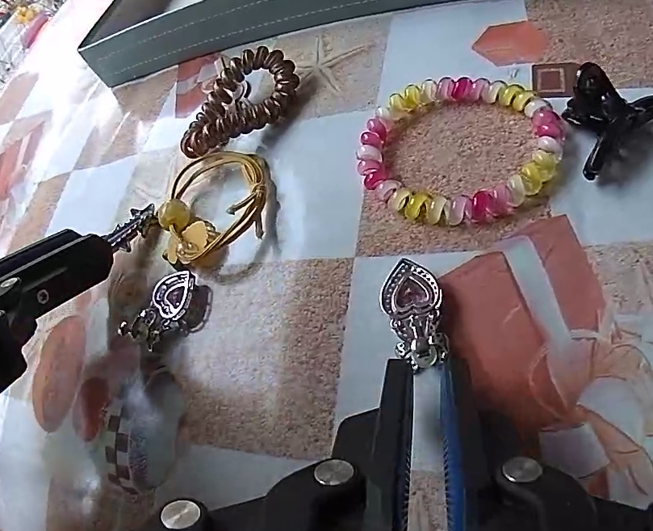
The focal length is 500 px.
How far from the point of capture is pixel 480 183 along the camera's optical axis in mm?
157

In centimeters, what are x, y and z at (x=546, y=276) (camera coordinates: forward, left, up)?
(13.4, -6.4, -0.3)

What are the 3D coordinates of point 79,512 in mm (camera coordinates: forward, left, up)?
(161, 102, -95)

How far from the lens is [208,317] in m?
0.176

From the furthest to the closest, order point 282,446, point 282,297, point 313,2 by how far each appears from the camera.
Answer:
point 313,2 > point 282,297 > point 282,446

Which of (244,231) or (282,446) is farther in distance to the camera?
(244,231)

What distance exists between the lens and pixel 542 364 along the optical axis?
123 mm

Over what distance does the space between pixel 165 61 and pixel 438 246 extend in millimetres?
212

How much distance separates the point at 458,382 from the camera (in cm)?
10.9

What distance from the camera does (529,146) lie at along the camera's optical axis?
0.156 m

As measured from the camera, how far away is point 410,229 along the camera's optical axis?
6.29 inches

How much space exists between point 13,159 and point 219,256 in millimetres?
243

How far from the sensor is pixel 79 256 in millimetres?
173

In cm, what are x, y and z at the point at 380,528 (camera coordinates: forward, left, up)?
(7.1, -0.7, -4.2)

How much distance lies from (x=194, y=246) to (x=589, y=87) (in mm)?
151

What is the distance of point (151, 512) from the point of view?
149mm

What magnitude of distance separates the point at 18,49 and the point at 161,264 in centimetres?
104.2

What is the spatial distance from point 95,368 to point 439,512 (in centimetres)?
14.6

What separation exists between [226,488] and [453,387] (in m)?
0.083

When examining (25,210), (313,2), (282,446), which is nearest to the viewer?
(282,446)

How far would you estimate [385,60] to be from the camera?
0.667 feet

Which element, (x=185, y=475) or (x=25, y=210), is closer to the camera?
(x=185, y=475)
